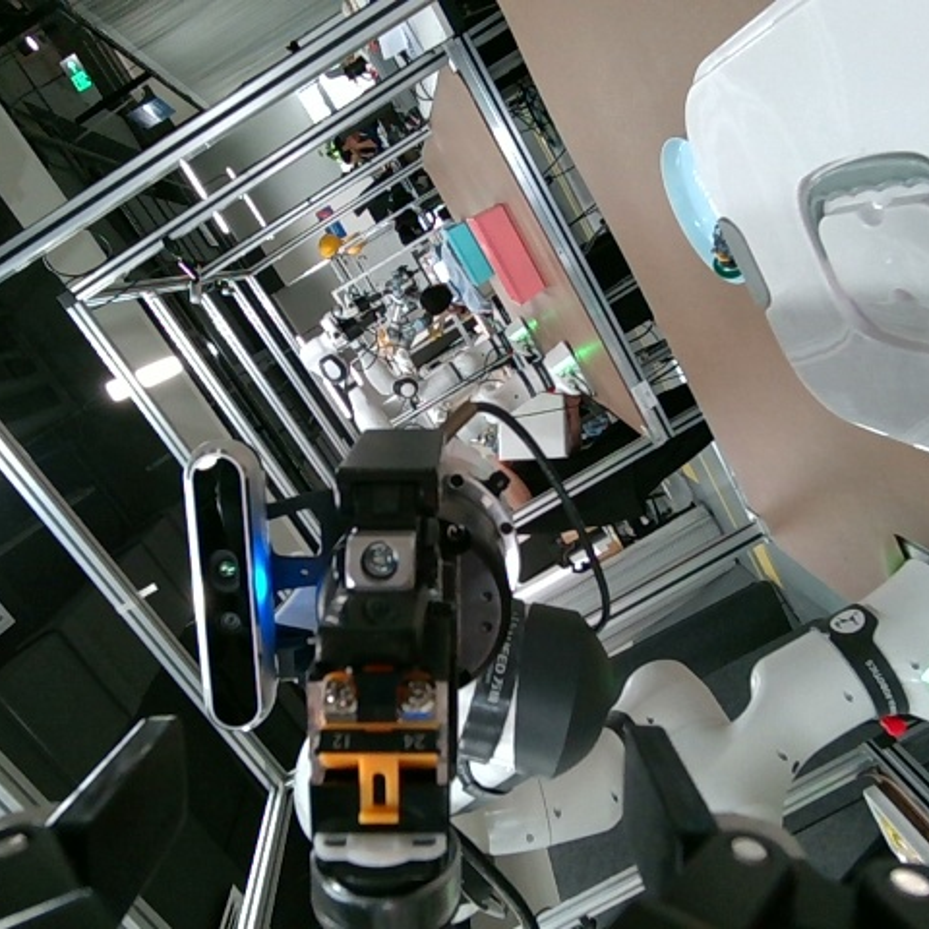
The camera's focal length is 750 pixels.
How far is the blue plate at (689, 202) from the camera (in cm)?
89.0
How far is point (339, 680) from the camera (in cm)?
26.9
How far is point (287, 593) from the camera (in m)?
0.320
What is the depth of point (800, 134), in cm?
35.0
